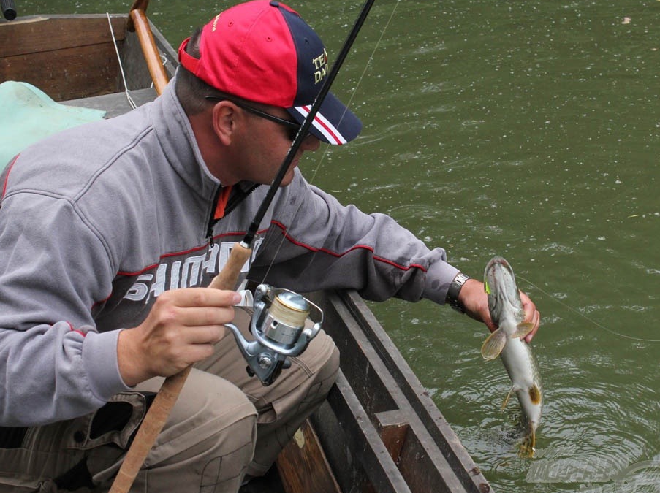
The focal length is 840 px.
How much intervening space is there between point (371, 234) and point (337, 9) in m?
7.82

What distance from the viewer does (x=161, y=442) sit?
91.8 inches

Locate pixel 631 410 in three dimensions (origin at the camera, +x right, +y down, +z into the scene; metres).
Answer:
(1.57, 0.85, 4.44)

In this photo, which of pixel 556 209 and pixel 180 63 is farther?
pixel 556 209

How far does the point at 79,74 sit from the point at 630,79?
4.87 metres

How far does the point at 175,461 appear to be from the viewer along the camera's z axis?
233cm

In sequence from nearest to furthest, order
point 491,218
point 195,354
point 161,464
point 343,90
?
point 195,354, point 161,464, point 491,218, point 343,90

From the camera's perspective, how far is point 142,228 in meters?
2.38

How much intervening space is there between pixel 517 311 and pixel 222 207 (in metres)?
1.11

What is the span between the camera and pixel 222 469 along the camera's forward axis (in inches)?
93.8

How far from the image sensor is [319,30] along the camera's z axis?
9823 millimetres

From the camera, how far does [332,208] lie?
3204 mm

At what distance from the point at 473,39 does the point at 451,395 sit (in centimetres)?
533

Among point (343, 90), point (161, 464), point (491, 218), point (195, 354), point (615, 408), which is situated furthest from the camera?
point (343, 90)

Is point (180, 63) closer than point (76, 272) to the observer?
No

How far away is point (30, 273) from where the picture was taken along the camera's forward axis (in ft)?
6.61

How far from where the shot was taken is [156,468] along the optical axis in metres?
2.32

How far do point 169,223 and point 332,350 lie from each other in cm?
77

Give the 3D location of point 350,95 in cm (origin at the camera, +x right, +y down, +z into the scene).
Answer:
(19, -144, 800)

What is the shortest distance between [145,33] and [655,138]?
4027 millimetres

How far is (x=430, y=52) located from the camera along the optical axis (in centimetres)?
872

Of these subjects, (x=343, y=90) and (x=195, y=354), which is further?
(x=343, y=90)

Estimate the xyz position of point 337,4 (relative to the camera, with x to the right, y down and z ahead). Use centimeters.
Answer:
(9, -307, 1068)
